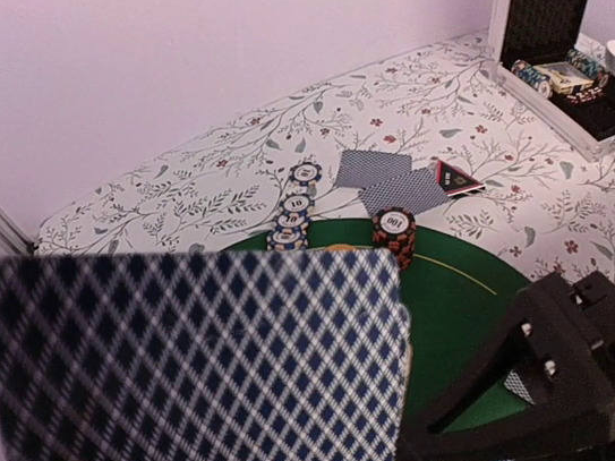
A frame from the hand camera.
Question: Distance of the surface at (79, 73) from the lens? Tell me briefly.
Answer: 15.5 inches or so.

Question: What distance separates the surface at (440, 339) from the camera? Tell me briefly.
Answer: About 12.1 inches.

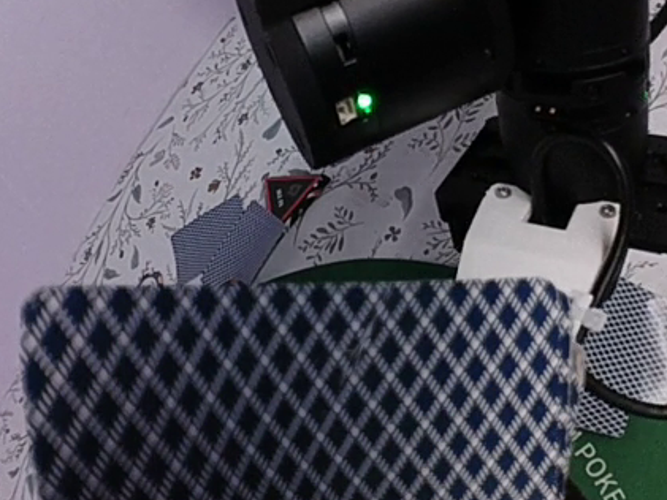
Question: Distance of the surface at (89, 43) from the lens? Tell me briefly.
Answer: 21.4 inches or so.

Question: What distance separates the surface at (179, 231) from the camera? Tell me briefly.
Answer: About 20.1 inches.

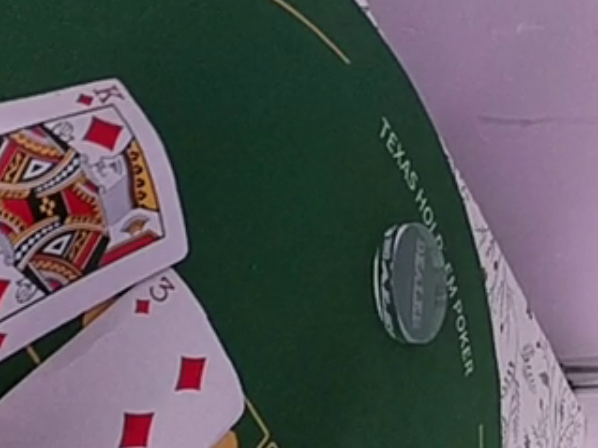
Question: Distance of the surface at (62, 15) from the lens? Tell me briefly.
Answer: 6.7 inches or so.

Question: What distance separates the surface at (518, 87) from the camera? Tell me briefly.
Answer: About 16.0 inches.

